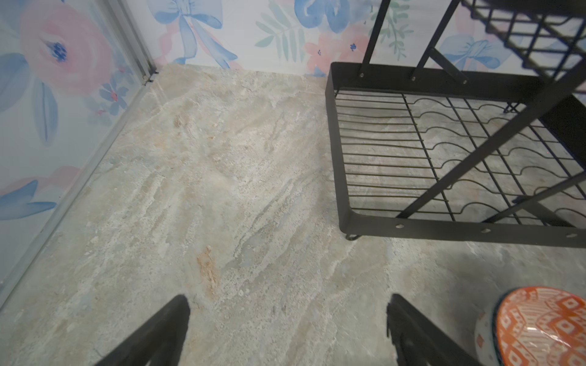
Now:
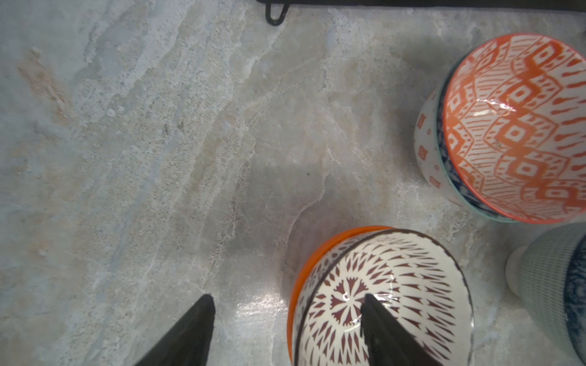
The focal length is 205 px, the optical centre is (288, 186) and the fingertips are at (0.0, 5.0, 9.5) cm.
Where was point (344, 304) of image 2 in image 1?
out of view
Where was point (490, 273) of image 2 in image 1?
out of view
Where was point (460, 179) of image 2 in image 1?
out of view
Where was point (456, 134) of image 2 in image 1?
[517, 352]
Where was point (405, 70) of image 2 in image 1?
[452, 279]
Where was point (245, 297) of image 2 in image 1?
out of view
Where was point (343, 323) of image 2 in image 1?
out of view
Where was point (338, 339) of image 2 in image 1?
out of view
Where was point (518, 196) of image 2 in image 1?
out of view
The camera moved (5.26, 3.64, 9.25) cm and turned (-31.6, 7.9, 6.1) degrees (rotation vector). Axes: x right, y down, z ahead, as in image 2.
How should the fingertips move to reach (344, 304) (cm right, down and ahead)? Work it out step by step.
Same point in image 1: out of view, so can't triangulate
Estimated depth ≈ 16.8 cm
Right of the camera ≈ 4.5 cm
Down from the camera ≈ 9.1 cm
From the fingertips = (right, down, depth) − fingertips = (4.5, 9.1, 16.8) − (0.0, 5.0, 9.5) = (4.5, 4.1, 7.3) cm
Between the fingers? no
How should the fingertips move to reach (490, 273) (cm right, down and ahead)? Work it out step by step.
Same point in image 1: out of view, so can't triangulate
Estimated depth ≈ 20.1 cm
Right of the camera ≈ 19.8 cm
Down from the camera ≈ 8.0 cm
From the fingertips = (right, down, depth) − fingertips = (19.8, 8.0, 20.1) − (0.0, 5.0, 9.5) = (19.8, 3.0, 10.6) cm
Between the fingers? no
